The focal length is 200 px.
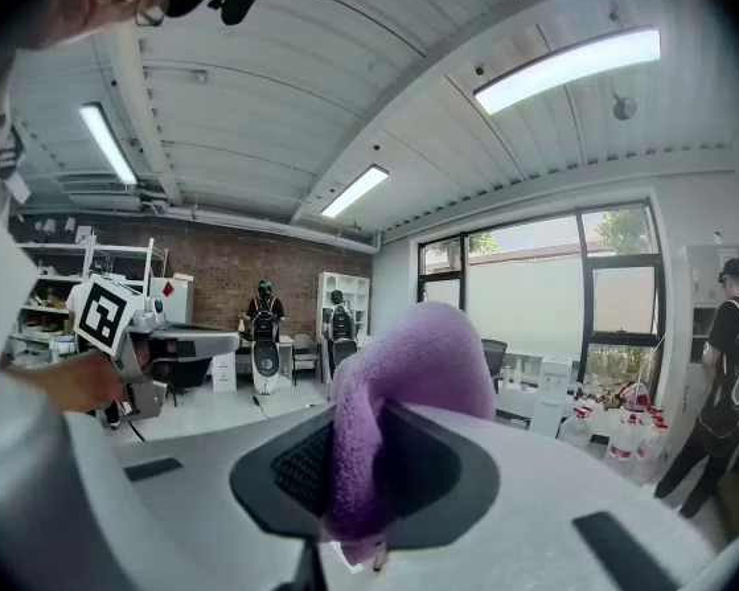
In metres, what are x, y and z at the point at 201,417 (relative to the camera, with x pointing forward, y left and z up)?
(1.622, 1.921, -1.370)

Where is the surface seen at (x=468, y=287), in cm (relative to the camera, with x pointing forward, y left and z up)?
(303.7, -160.8, 13.8)

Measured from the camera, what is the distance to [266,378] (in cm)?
278.1

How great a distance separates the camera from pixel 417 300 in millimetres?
3841

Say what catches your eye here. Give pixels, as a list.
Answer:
- cloth (398, 376)

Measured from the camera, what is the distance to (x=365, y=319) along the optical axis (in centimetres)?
422.5

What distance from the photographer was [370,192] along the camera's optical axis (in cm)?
273.0

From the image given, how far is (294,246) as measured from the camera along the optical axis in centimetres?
365.4

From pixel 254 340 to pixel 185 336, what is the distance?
3076 millimetres

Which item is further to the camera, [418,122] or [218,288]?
[218,288]

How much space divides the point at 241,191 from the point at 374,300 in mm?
3343

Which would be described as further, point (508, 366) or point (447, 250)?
point (447, 250)

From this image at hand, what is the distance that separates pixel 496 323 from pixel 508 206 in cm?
163.6

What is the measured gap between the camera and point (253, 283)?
321.3cm

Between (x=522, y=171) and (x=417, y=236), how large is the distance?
81.63 inches

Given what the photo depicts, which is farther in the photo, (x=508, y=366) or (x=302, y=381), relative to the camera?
(x=302, y=381)

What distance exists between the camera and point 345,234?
169.88 inches

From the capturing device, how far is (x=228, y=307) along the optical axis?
295.1cm
